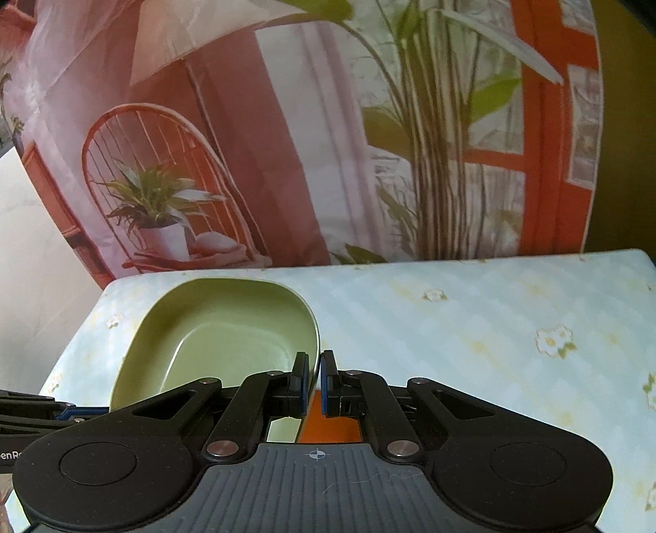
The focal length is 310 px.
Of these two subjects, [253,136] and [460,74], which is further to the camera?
[253,136]

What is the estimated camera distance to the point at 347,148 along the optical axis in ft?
1.111

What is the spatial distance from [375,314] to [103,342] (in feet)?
1.463

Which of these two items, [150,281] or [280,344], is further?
[150,281]

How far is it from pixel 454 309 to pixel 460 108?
0.712 feet

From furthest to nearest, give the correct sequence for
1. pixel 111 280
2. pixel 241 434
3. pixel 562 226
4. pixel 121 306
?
pixel 111 280 > pixel 121 306 > pixel 562 226 > pixel 241 434

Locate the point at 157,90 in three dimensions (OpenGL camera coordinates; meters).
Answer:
(-0.229, 0.281, -0.324)

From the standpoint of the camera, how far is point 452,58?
8.85 inches

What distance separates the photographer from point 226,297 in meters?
0.193

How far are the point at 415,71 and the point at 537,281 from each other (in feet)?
0.879

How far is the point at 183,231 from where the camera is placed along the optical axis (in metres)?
0.520

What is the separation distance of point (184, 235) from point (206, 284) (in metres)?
0.388

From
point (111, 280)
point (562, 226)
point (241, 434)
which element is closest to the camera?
point (241, 434)

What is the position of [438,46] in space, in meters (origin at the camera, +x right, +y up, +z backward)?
(0.120, 0.244, -0.220)

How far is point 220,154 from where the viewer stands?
387 millimetres

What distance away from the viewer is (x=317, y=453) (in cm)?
5.7

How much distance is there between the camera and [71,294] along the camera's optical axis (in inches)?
32.39

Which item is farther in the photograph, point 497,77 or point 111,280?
point 111,280

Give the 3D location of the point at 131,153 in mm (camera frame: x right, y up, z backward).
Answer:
(-319, 231, -416)

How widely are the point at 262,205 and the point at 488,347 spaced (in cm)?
34.9

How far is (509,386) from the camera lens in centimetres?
20.9

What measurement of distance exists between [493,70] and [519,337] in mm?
271

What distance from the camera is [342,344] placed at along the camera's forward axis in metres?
0.308
